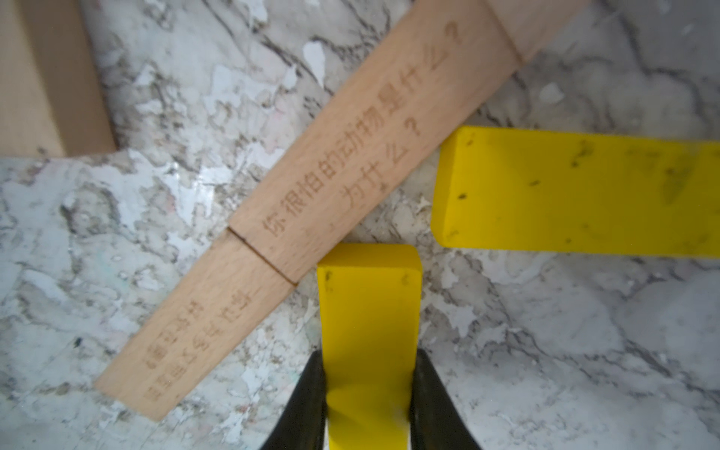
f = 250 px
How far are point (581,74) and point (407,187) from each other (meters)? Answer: The direct distance between point (581,74) and point (407,187) works out to 0.055 metres.
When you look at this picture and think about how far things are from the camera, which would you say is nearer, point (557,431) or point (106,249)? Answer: When point (557,431) and point (106,249) are compared by distance to the camera, the closer is point (106,249).
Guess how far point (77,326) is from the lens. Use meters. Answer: The depth of point (77,326) is 0.092 metres.
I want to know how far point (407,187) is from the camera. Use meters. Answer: Point (407,187) sits 0.079 metres from the camera.
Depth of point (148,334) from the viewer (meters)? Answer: In this image, the depth of point (148,334) is roughly 0.077 metres.
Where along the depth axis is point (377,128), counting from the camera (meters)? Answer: Along the camera's viewing axis, point (377,128) is 0.061 metres out.
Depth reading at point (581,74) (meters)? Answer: The distance from the camera to point (581,74) is 0.070 metres.
